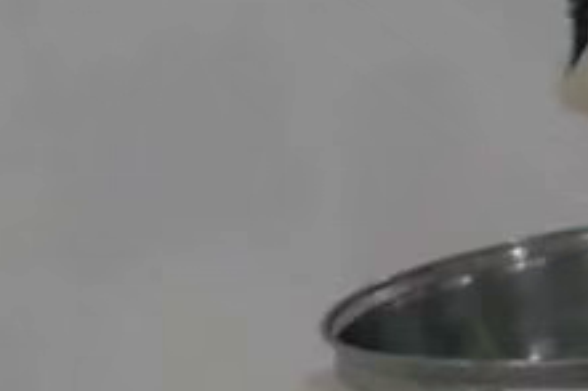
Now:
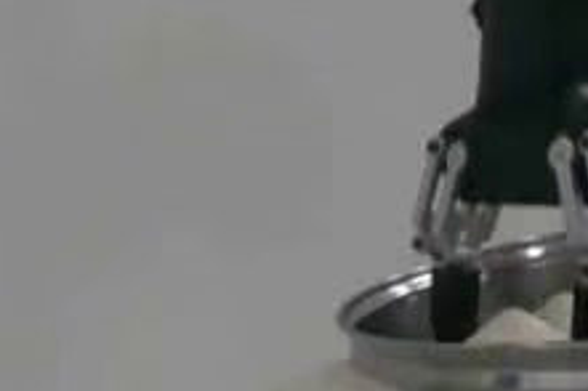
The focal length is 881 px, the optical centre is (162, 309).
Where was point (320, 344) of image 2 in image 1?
[303, 352]
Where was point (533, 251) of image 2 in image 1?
[517, 251]
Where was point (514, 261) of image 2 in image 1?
[498, 263]
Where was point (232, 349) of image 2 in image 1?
[222, 351]
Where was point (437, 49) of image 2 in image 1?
[427, 45]
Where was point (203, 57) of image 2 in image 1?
[190, 56]
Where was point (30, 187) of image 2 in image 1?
[17, 190]
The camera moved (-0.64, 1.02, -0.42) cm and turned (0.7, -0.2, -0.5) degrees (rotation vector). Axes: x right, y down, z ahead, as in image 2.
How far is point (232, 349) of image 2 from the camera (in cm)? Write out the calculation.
Match in image 1: (222, 351)
Lens distortion: small
With the camera's turn undone = (222, 351) rotated by (-0.7, 0.2, 0.5) degrees = (225, 362)
Parallax in y = 362 - 349 = 13 px
Pixels from centre = 362 - 309 = 53 px
Depth = (focal length × move down - pixels from centre × move ahead) / parallax = (881 × 1.02 - 53 × (-0.42)) / 13 = (898.62 - (-22.26)) / 13 = 920.88 / 13 = 70.8 cm
